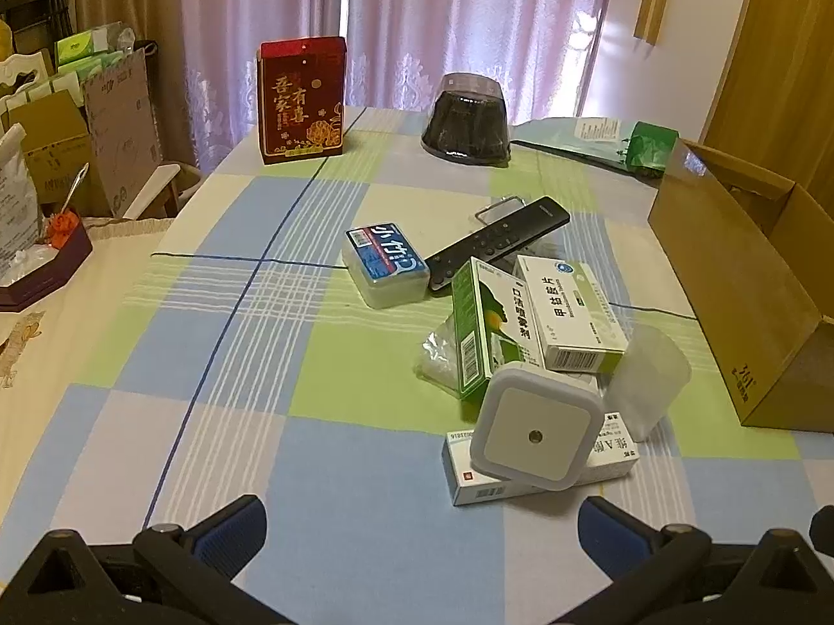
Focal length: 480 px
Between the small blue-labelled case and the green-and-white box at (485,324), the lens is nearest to the green-and-white box.
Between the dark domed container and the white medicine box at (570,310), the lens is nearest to the white medicine box.
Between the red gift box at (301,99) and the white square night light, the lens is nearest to the white square night light.
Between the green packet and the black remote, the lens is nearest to the black remote.
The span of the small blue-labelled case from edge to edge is 58 millimeters.
